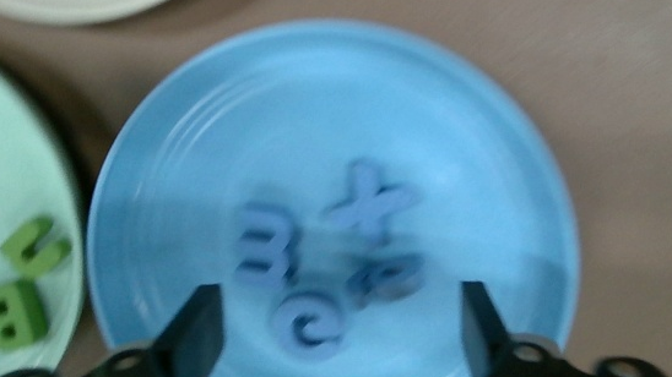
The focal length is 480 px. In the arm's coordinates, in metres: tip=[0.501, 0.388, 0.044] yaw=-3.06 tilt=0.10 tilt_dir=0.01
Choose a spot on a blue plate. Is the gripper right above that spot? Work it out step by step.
Blue plate: pixel (519, 143)
Going straight down, the gripper lands at: (357, 248)
Offset right in the picture ≈ 0.066 m
Offset up in the picture ≈ 0.048 m
Picture right, in the arm's axes = (cos(yaw), sin(yaw)) = (cos(-3.06), sin(-3.06)) = (-0.997, -0.082)
Picture up, in the arm's axes = (-sin(yaw), cos(yaw)) = (0.082, -0.997)
Move = offset right × picture right + offset up × picture up = 0.066 × (-0.997, -0.082) + 0.048 × (0.082, -0.997) = (-0.062, -0.053) m
Target = tip + move = (0.501, 0.388) + (-0.062, -0.053) = (0.439, 0.335) m
Length of the move = √((-0.062)² + (-0.053)²) = 0.082 m
Lined up (within 0.02 m)? 0.082 ≥ 0.02, so no
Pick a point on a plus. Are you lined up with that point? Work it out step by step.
Plus: pixel (368, 200)
Going straight down, the gripper lands at: (357, 248)
Offset right in the picture ≈ 0.006 m
Offset up in the picture ≈ 0.023 m
Picture right, in the arm's axes = (cos(yaw), sin(yaw)) = (cos(-3.06), sin(-3.06)) = (-0.997, -0.082)
Picture up, in the arm's axes = (-sin(yaw), cos(yaw)) = (0.082, -0.997)
Move = offset right × picture right + offset up × picture up = 0.006 × (-0.997, -0.082) + 0.023 × (0.082, -0.997) = (-0.004, -0.023) m
Target = tip + move = (0.501, 0.388) + (-0.004, -0.023) = (0.497, 0.365) m
Length of the move = √((-0.004)² + (-0.023)²) = 0.023 m
Lined up (within 0.02 m)? 0.023 ≥ 0.02, so no
